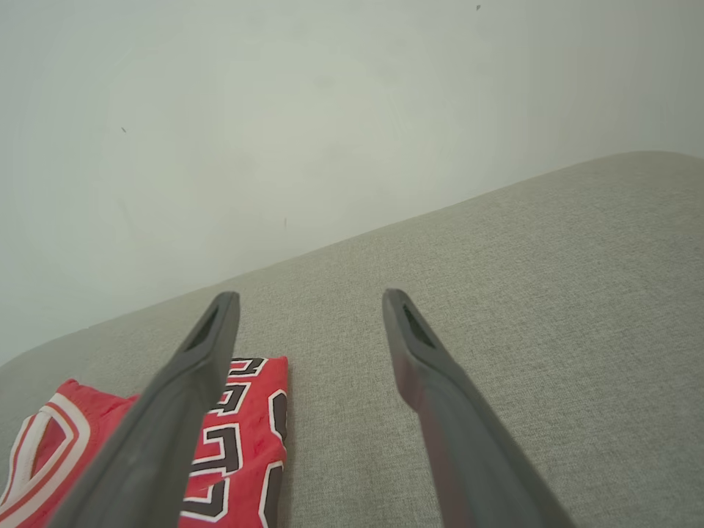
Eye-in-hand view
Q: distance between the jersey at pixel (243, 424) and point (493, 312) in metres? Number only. 0.179
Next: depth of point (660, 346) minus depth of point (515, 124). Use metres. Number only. -0.385
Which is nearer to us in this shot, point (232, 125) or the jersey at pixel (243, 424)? jersey at pixel (243, 424)
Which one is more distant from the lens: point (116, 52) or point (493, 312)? point (116, 52)
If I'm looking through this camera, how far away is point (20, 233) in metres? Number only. 0.647
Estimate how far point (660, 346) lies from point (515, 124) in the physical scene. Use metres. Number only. 0.471
